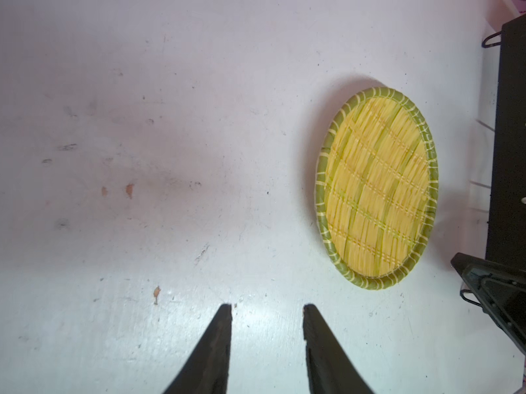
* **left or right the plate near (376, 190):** right
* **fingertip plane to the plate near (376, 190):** 5 in
